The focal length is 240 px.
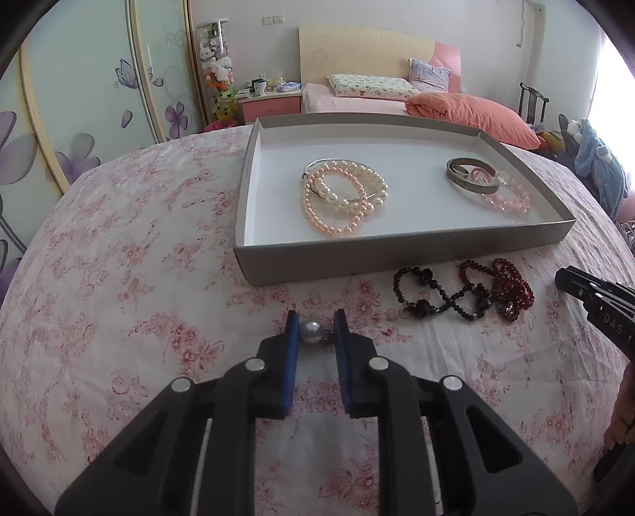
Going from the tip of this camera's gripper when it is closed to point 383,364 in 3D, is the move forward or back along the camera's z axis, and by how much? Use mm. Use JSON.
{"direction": "back", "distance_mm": 55}

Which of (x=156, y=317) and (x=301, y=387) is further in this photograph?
(x=156, y=317)

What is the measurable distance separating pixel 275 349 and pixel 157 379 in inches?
3.16

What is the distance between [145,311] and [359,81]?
1.86 m

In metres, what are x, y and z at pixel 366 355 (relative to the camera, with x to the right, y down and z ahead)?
(0.019, 0.036, 0.085)

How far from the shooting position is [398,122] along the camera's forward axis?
0.865 ft

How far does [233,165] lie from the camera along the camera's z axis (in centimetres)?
23.8

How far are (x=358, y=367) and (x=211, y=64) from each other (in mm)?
2085

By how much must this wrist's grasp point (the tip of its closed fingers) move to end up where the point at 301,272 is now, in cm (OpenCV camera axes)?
(-0.8, -2.7, 0.5)

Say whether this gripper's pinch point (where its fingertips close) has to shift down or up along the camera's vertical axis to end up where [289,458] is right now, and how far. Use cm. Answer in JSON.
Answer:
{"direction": "down", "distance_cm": 5.6}

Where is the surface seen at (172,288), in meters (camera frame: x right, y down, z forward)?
(-0.095, 0.019, 0.141)

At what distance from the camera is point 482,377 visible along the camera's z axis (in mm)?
101

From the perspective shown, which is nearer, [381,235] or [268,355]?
[268,355]

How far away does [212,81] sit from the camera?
1.39 meters

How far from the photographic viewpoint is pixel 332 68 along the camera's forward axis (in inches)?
59.86

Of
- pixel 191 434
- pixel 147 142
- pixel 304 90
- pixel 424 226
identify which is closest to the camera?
pixel 191 434

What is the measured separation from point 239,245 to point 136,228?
0.14m

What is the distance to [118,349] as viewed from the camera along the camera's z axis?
0.361ft

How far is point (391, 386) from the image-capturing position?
66mm

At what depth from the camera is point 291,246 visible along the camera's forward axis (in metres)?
0.12

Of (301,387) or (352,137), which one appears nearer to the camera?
(301,387)

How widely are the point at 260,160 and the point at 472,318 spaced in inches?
9.21

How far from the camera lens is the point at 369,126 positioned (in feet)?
0.86

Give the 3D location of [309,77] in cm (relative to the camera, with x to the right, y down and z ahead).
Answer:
(-5.8, -145.8, 157.1)

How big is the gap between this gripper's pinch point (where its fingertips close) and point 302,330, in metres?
0.01

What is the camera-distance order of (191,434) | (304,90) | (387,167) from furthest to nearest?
(304,90), (387,167), (191,434)

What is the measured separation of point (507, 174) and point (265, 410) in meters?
0.36
